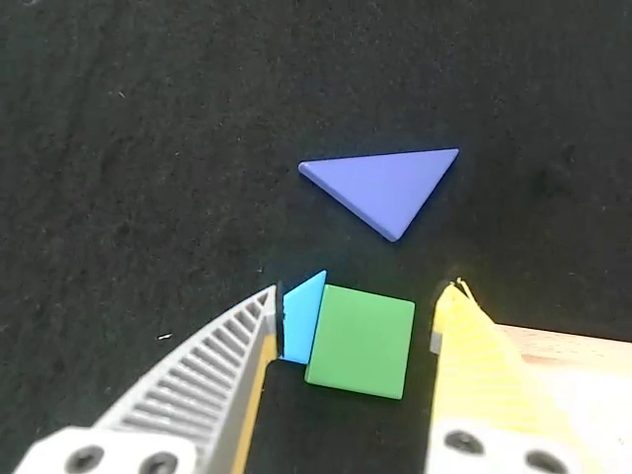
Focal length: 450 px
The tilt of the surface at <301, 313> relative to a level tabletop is 1°.
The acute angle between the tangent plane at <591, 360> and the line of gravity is 89°.
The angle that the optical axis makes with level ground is 76°.
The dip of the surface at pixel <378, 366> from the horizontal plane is 1°.
